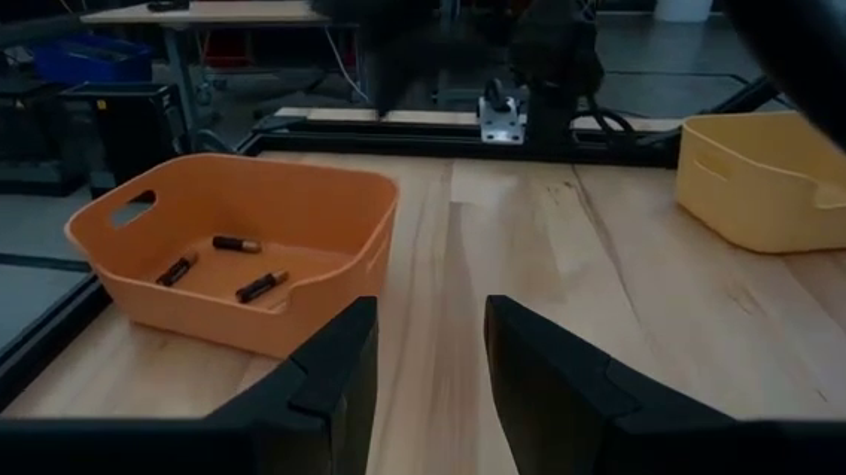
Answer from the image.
The orange bin @ (315, 212) lies at roughly 0.39 m from the camera.
The distance from the fingertips to the yellow bin @ (764, 174) is 0.40 m.
Seen from the wrist camera, the orange bin @ (315, 212) is offset from the fingertips by 0.07 m to the left.
